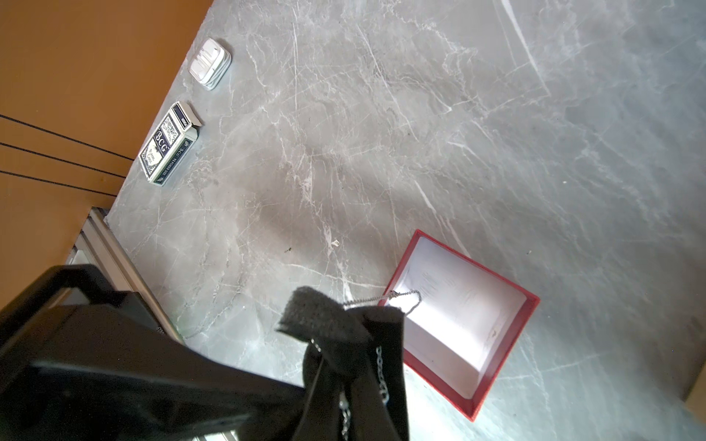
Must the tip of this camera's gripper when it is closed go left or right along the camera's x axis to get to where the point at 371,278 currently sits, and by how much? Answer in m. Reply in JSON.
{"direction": "right", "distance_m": 0.022}

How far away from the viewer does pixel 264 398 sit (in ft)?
0.267

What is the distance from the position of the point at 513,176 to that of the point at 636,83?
93 mm

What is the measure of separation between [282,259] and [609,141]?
0.280 m

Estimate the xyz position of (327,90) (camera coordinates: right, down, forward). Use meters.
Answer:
(-0.020, -0.130, 0.276)

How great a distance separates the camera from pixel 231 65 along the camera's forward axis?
354 mm

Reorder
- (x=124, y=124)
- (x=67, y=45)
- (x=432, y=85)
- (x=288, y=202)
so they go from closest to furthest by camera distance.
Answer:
(x=432, y=85) → (x=288, y=202) → (x=67, y=45) → (x=124, y=124)

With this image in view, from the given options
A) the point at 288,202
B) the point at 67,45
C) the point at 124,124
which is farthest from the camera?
the point at 124,124

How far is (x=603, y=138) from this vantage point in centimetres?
17.1

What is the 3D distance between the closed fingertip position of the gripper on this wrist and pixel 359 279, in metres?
0.129

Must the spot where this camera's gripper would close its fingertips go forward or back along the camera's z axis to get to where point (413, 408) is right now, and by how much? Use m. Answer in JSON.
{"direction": "forward", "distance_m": 0.095}

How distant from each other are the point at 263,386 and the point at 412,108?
228mm

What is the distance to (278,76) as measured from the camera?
31.1 cm

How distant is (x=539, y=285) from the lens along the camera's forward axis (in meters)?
0.172

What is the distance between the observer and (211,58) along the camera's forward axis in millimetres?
352

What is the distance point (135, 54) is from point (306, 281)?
18.02 inches

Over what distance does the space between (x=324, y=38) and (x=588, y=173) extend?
0.926ft

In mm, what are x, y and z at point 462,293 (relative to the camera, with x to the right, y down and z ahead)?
(90, 56, 190)

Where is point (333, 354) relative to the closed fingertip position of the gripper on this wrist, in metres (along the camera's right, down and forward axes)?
(-0.004, -0.013, -0.023)

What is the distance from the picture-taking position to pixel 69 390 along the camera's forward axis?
7.4 cm

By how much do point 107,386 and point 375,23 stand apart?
324mm

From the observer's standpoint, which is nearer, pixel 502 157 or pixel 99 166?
pixel 502 157

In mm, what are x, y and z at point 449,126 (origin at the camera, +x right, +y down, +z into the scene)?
(91, -72, 215)

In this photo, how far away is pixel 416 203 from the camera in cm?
21.5

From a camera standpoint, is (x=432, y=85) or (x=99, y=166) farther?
(x=99, y=166)

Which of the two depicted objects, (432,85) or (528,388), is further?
(432,85)

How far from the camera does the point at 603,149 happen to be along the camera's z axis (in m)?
0.170
